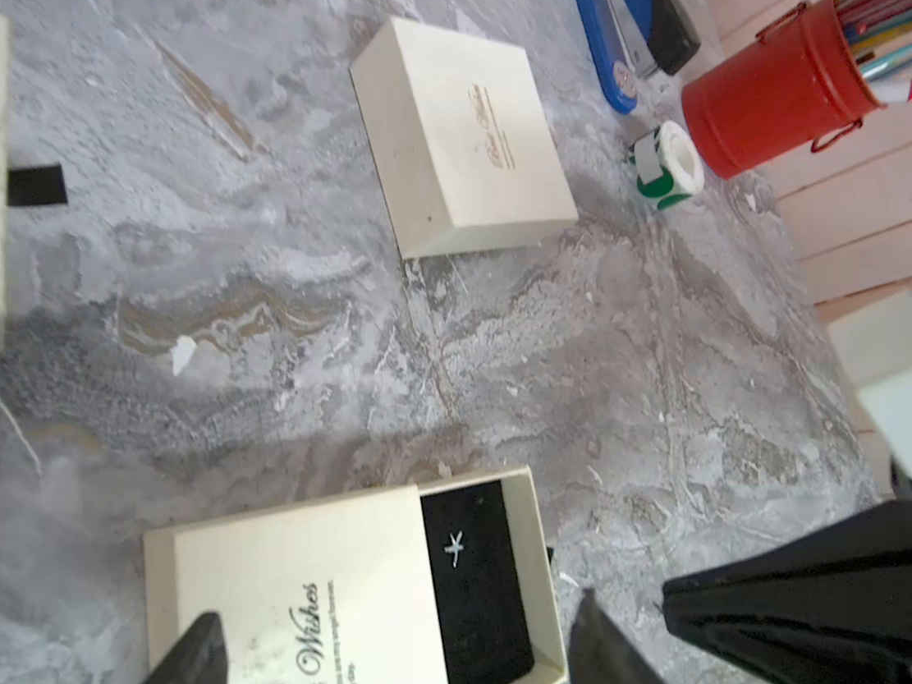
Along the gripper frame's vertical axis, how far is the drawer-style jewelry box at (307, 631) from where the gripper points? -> 0.050 meters down.
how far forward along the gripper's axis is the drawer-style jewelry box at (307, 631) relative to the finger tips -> 0.034 meters.
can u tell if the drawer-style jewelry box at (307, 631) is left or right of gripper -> Left.
